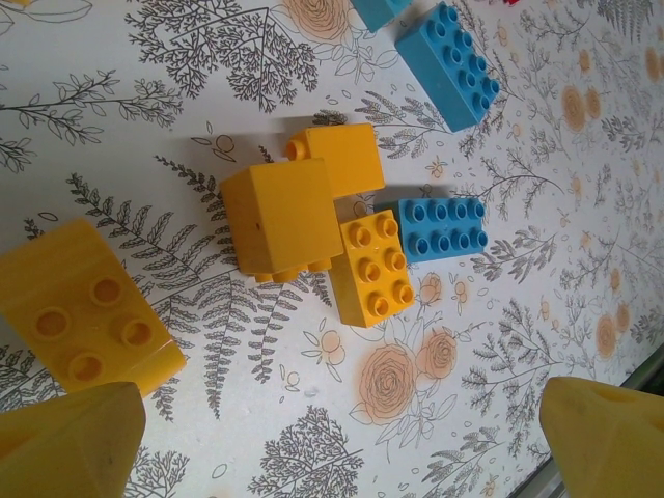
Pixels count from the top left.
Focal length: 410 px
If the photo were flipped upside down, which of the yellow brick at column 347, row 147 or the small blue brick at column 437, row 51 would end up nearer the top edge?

The yellow brick.

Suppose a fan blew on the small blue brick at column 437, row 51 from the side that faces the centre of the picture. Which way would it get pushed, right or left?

Right.

